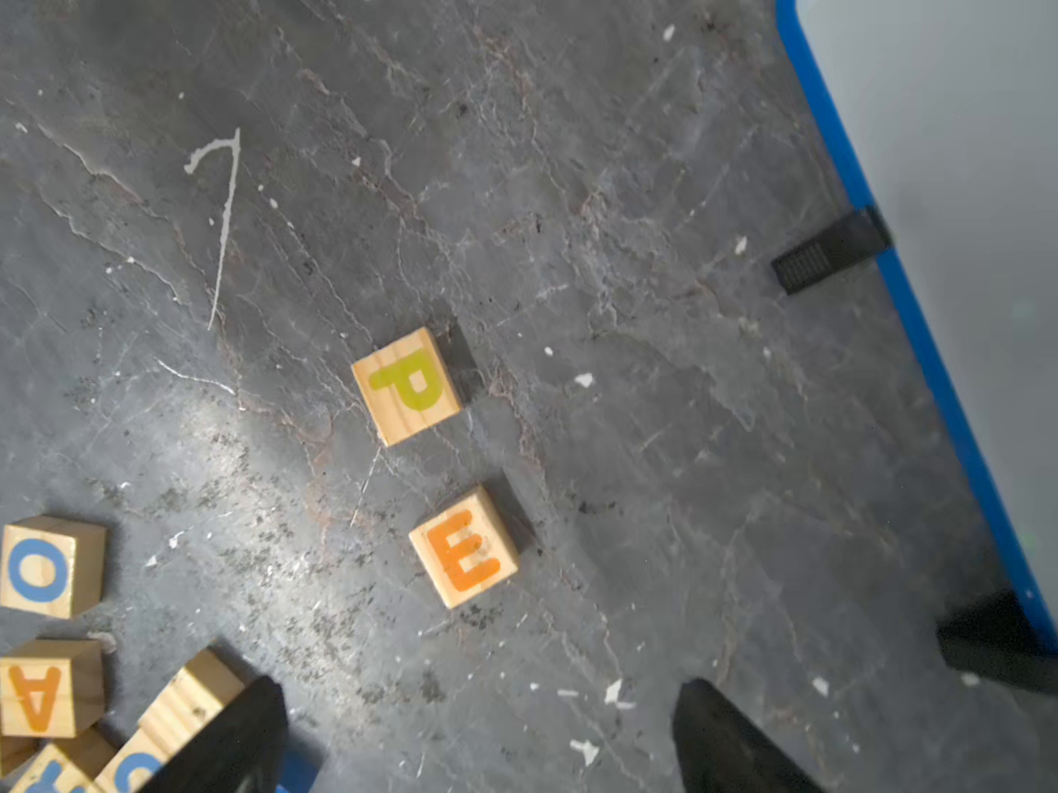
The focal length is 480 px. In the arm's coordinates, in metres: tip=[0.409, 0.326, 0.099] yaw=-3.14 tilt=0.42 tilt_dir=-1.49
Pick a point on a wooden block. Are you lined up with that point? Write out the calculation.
Wooden block: at (401, 374)
Going straight down, the gripper lands at: (497, 573)
Gap right in the picture ≈ -0.034 m
Gap up in the picture ≈ 0.064 m
Picture right, in the arm's axes = (cos(yaw), sin(yaw)) = (cos(-3.14), sin(-3.14)) = (-1.000, -0.002)
Picture up, in the arm's axes = (-sin(yaw), cos(yaw)) = (0.002, -1.000)
Move = gap right × picture right + gap up × picture up = -0.034 × (-1.000, -0.002) + 0.064 × (0.002, -1.000) = (0.034, -0.064) m
New position = tip + move = (0.409, 0.326) + (0.034, -0.064) = (0.443, 0.262) m
Length of the move = √(0.034² + (-0.064)²) = 0.072 m
Lined up (within 0.02 m)? 0.072 ≥ 0.02, so no
